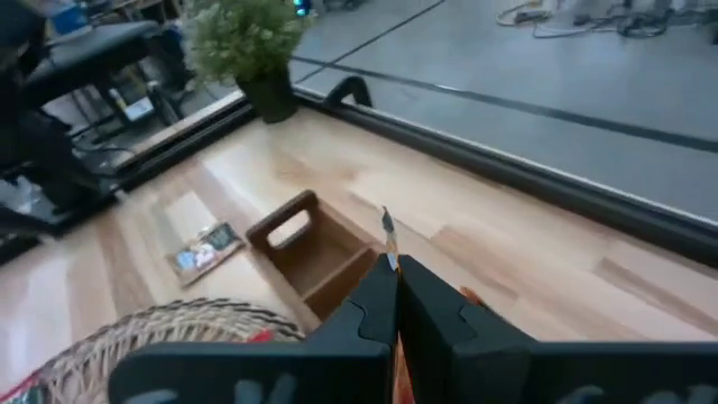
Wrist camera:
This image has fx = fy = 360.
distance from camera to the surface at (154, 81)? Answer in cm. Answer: 126.7 cm
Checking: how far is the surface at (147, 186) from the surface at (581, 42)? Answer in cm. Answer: 274.2 cm
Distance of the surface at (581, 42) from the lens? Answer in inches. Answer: 93.2 in
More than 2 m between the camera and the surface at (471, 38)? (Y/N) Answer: Y
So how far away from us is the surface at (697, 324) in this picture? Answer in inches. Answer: 8.7 in
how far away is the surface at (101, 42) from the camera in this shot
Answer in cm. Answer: 84.9 cm
